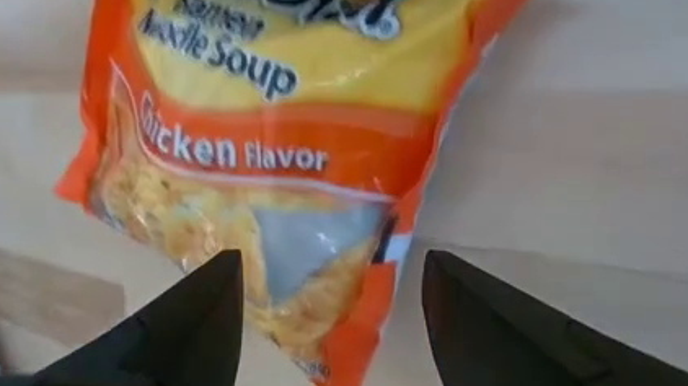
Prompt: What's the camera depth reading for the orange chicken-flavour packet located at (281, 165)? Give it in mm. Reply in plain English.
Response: The range from the camera to the orange chicken-flavour packet located at (281, 165) is 132 mm.

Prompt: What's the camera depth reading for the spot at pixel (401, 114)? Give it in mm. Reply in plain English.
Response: The range from the camera to the spot at pixel (401, 114) is 121 mm.

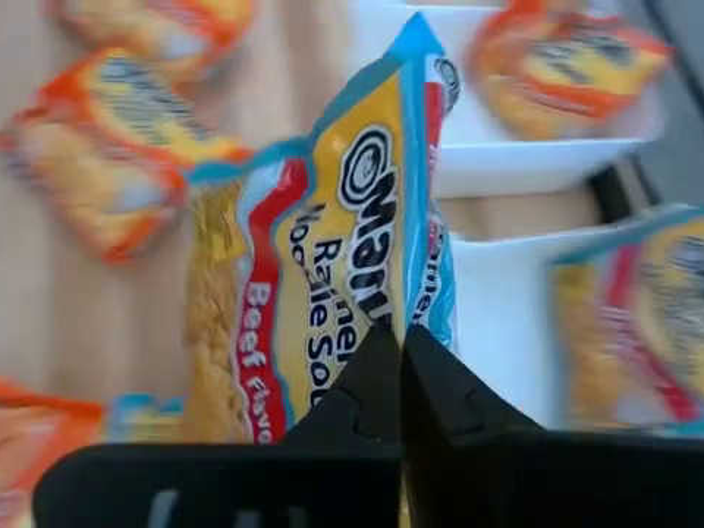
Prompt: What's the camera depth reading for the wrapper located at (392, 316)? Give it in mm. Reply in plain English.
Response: The range from the camera to the wrapper located at (392, 316) is 106 mm.

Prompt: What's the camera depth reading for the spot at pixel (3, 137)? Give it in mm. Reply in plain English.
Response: The range from the camera to the spot at pixel (3, 137) is 310 mm.

